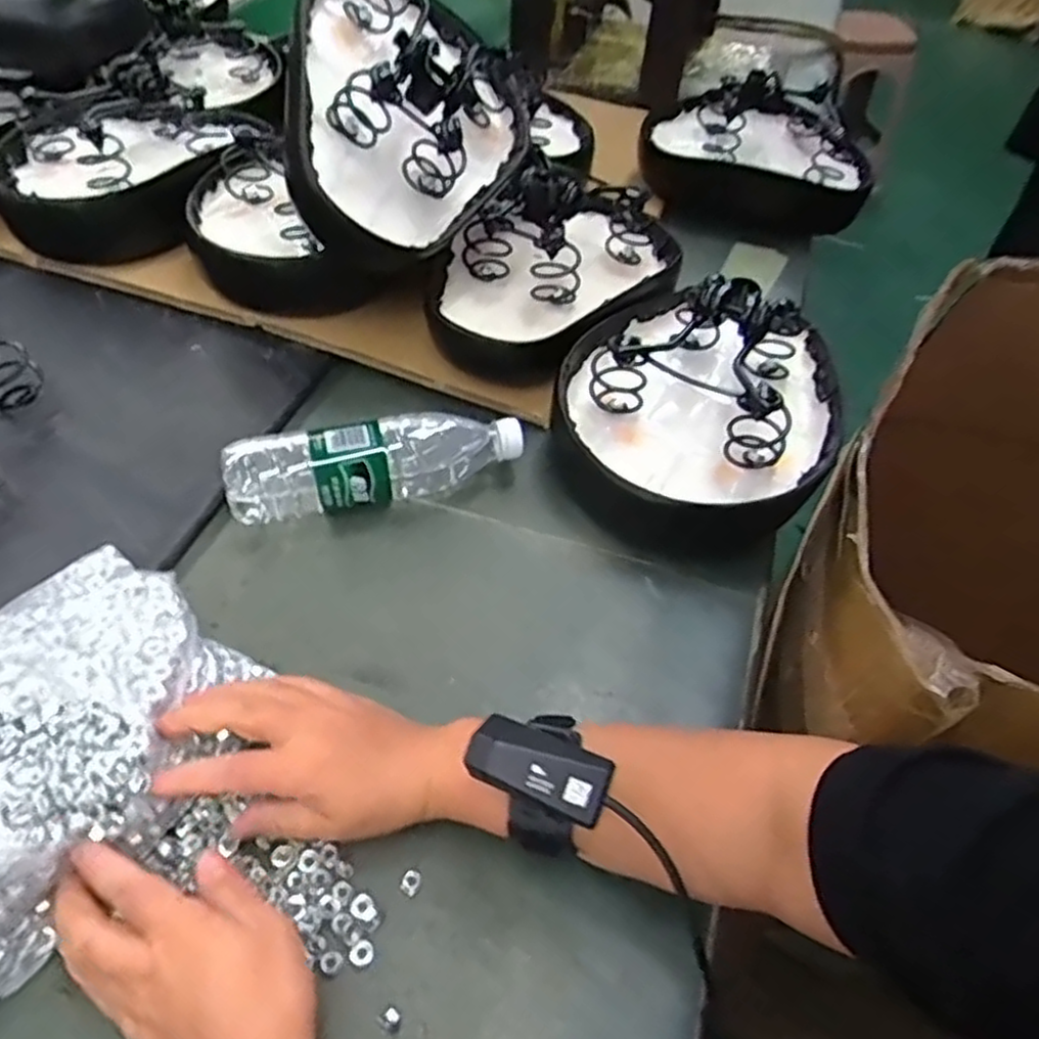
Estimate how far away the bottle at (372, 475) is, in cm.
59.8
